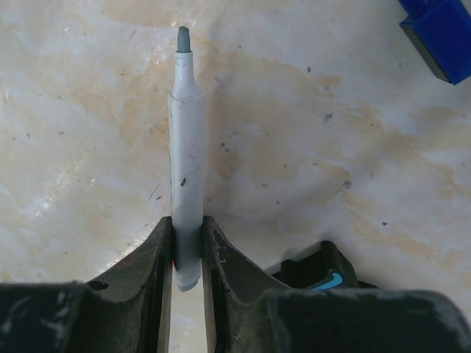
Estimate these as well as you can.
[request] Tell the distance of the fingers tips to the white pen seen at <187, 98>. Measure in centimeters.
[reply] 6.6 cm
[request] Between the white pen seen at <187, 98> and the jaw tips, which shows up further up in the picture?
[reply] the white pen seen at <187, 98>
